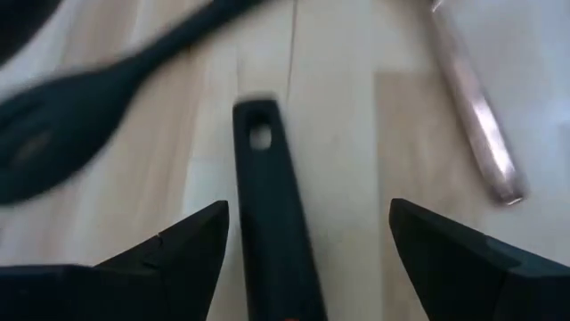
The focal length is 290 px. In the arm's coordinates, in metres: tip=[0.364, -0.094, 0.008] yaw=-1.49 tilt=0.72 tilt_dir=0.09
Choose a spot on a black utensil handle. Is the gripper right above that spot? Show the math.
Black utensil handle: pixel (281, 277)
Going straight down, the gripper lands at: (310, 222)
Offset right in the picture ≈ -0.012 m
Offset up in the picture ≈ -0.023 m
Picture right, in the arm's axes = (cos(yaw), sin(yaw)) = (cos(-1.49), sin(-1.49)) = (0.081, -0.997)
Picture up, in the arm's axes = (-sin(yaw), cos(yaw)) = (0.997, 0.081)
Move = offset right × picture right + offset up × picture up = -0.012 × (0.081, -0.997) + (-0.023) × (0.997, 0.081) = (-0.024, 0.010) m
New position = tip + move = (0.364, -0.094) + (-0.024, 0.010) = (0.340, -0.084) m
Distance to move = √((-0.024)² + 0.010²) = 0.026 m
Lined up (within 0.02 m)? 0.026 ≥ 0.02, so no
